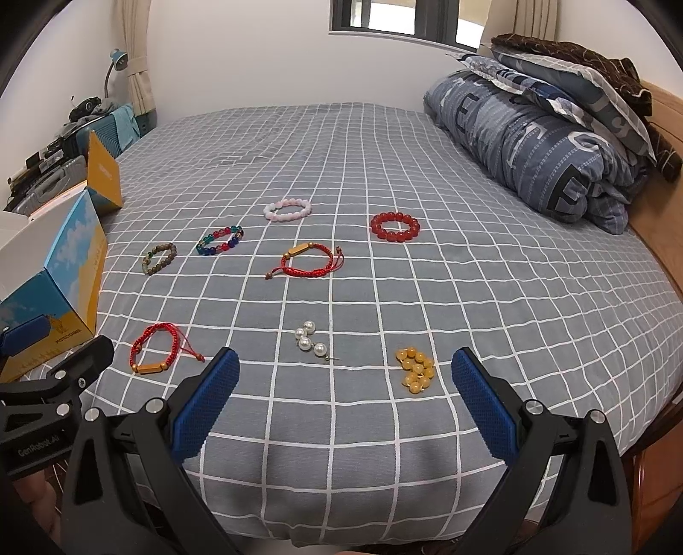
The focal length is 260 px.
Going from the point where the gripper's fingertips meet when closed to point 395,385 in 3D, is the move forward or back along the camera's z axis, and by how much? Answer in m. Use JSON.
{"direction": "forward", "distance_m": 0.081}

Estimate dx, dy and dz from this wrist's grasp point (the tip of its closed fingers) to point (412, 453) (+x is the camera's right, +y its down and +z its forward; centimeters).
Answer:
(4.7, 9.5, 3.2)

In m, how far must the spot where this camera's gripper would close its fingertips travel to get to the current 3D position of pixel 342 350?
0.11

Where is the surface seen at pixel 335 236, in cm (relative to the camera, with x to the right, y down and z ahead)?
(-1.9, -5.7, 36.1)

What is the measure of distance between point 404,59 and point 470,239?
105.1cm

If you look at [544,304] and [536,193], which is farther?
[536,193]

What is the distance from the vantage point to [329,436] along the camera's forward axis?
6.77 inches

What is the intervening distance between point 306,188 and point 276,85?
896 millimetres

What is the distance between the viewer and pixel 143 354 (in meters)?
0.20

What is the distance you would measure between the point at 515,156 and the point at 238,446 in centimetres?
73.1

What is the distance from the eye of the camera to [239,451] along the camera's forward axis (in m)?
0.15

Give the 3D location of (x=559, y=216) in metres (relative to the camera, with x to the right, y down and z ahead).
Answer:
(0.498, -0.145, 0.461)

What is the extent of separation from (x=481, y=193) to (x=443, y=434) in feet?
1.78

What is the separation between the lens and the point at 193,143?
79.0cm

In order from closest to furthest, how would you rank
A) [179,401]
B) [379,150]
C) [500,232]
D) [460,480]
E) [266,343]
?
1. [179,401]
2. [460,480]
3. [266,343]
4. [500,232]
5. [379,150]

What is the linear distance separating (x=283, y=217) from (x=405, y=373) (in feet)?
0.94

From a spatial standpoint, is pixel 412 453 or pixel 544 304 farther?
pixel 544 304

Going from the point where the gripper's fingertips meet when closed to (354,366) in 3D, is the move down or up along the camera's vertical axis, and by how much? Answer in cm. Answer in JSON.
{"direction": "down", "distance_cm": 4.2}

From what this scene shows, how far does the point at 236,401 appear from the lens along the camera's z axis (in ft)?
0.61

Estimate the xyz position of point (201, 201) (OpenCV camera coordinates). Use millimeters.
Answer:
(-289, -150, 442)

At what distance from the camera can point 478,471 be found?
143 mm

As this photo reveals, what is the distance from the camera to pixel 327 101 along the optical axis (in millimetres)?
1023

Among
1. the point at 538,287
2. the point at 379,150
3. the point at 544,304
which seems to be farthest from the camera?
the point at 379,150

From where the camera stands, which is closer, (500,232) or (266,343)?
(266,343)

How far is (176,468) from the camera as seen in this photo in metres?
0.04

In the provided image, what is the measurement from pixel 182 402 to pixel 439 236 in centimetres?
37.6

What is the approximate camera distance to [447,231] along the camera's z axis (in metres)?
0.39
